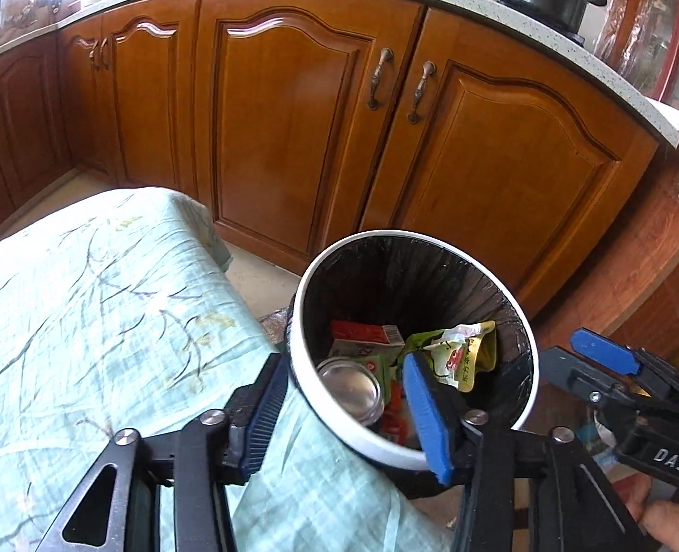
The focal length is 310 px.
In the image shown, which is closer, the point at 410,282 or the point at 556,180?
the point at 410,282

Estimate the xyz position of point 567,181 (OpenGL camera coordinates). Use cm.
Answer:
(37.6, 15.8, -39.0)

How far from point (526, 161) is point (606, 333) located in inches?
13.43

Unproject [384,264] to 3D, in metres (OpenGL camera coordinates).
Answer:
(0.040, 0.010, -0.279)

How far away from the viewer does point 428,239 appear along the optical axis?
0.896ft

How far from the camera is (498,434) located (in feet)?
0.22

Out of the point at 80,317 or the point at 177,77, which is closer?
the point at 80,317

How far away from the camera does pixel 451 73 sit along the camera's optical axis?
0.37 meters

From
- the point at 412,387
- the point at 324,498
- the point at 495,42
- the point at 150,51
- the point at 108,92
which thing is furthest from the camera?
the point at 108,92

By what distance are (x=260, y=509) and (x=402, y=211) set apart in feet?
1.74

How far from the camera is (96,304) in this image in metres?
0.19

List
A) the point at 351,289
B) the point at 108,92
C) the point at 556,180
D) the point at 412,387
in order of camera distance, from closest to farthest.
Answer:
the point at 412,387, the point at 351,289, the point at 556,180, the point at 108,92

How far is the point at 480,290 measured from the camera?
272 mm

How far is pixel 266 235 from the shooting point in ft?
2.47

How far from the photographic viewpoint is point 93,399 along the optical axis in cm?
14.2

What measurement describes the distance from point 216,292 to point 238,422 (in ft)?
0.53

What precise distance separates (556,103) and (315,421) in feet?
1.67

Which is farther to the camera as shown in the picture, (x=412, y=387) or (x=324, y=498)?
(x=324, y=498)

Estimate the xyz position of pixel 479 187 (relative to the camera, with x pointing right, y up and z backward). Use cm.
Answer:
(23.8, 15.2, -47.3)

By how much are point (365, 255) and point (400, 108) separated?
0.32 m

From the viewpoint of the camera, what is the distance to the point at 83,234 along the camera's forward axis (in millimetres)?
227

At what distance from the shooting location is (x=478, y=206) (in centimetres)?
49.7

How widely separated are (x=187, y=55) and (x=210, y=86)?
105 millimetres
